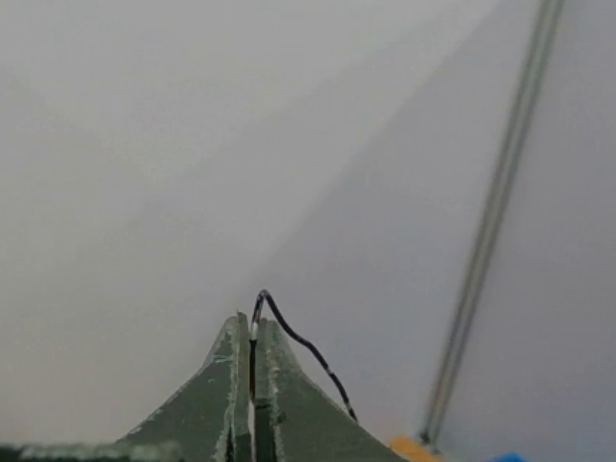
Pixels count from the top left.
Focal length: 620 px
Let me know the depth of the point at (494, 360). Answer: 116.2 centimeters
Let me know the depth of the point at (42, 117). Answer: 56.4 centimeters
Let me know the depth of the point at (83, 201). Answer: 62.3 centimeters
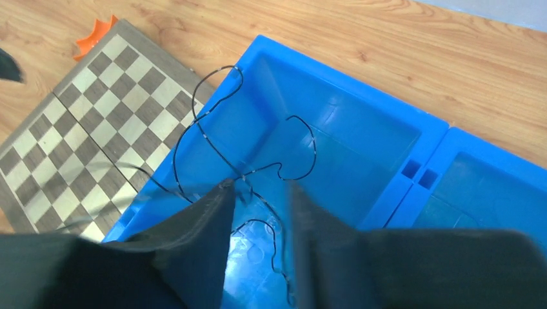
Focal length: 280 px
Let me know the depth of the point at (405, 118). Answer: 17.3 centimeters
Let me know the depth of the point at (234, 67). Answer: 21.6 centimeters
Let me know the depth of the point at (39, 28). Answer: 47.8 centimeters
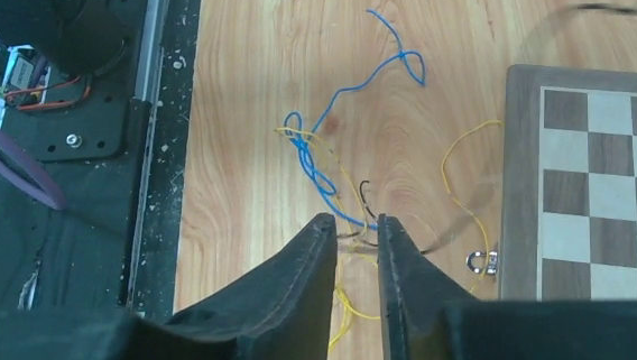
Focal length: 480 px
Let me know the depth of the point at (71, 120). Answer: 40.7 centimeters
Let me know the depth of the point at (132, 8). Answer: 43.8 centimeters
Let me know the depth of the point at (171, 300). Answer: 35.8 centimeters
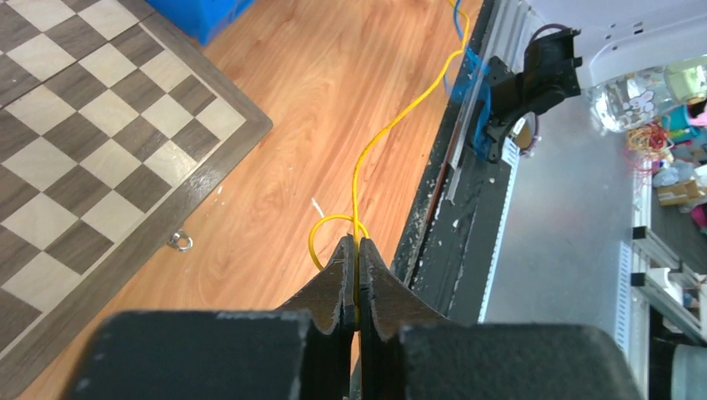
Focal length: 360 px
Let me know the depth of the point at (657, 181). Answer: 296.3 centimeters
Let me know the depth of the point at (461, 200). Answer: 51.8 centimeters
Let me know the depth of the point at (634, 117). Answer: 75.7 centimeters
